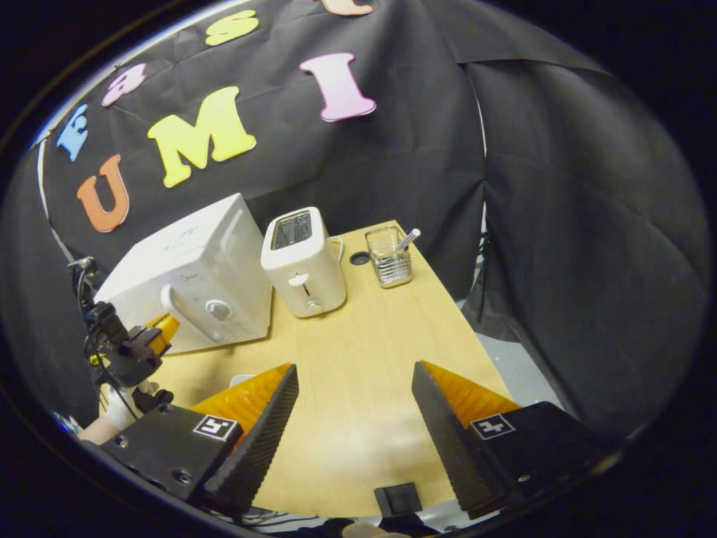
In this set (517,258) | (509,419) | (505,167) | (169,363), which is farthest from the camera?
(517,258)

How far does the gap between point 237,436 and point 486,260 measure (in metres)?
1.236

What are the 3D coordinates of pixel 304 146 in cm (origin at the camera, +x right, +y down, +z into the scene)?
(-16.6, -44.1, 65.4)

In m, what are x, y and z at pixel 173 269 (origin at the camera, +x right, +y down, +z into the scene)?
(-0.295, -0.001, 0.302)

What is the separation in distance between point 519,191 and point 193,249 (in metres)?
0.954

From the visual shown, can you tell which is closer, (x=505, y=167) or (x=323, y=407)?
(x=323, y=407)

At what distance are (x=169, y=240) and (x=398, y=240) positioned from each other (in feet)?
1.735

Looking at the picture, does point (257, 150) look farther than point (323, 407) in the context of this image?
Yes

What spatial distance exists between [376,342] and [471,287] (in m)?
1.028

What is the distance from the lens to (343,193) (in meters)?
0.777

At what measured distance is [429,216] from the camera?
0.897 m

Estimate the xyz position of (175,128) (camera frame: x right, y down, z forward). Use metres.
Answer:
(-0.601, -0.546, 0.486)

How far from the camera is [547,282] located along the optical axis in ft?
2.294

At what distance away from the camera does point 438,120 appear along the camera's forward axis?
0.657 m

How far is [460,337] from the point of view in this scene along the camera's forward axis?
1.257 ft

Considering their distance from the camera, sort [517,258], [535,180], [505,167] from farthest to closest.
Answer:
[517,258]
[505,167]
[535,180]

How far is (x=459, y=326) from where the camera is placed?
40.2 centimetres

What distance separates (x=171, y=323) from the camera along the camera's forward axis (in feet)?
1.011

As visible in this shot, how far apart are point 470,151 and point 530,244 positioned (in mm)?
461

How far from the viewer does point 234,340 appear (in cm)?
44.1

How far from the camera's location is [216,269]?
1.144ft

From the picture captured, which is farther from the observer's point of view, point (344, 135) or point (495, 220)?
point (495, 220)

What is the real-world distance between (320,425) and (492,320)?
3.839 ft
